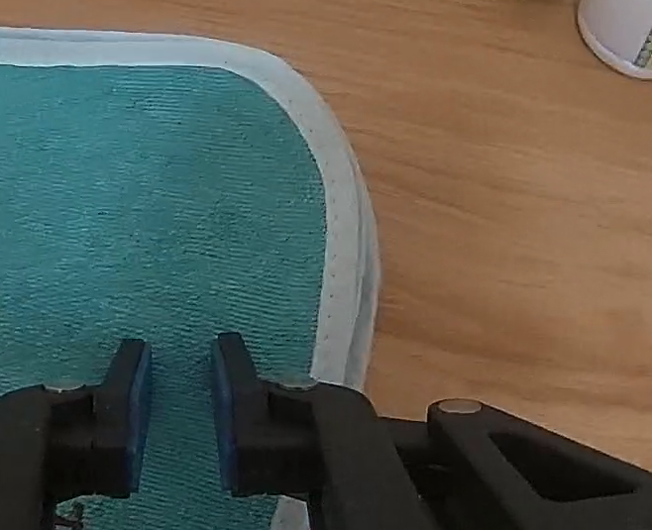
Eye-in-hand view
**Question:** What's the camera depth reading for the point at column 640, row 355? I need it in metres.
**Answer:** Roughly 0.151 meters

**Question:** Identify whichever of the point at column 280, row 445 and the point at column 461, row 320 lies farther from the camera.
**Answer:** The point at column 461, row 320

**Question:** Which one is farther, camera-wise: the point at column 489, row 372 or the point at column 179, row 7?
**Answer:** The point at column 179, row 7

**Question:** Are the camera and the point at column 417, row 313 separated by more than 0.3 meters?
**Answer:** No

**Question:** What's the 3D distance the point at column 607, row 261 to the point at column 179, row 7? I need it in metres.
**Answer:** Roughly 0.126 meters

**Question:** Find the real distance, not the image one, between the point at column 280, row 445 and the point at column 461, row 320. I need it in metres.
**Answer:** Roughly 0.065 meters

**Question:** what depth is the point at column 607, row 261 at
I need it in metres.
**Answer:** Roughly 0.159 meters

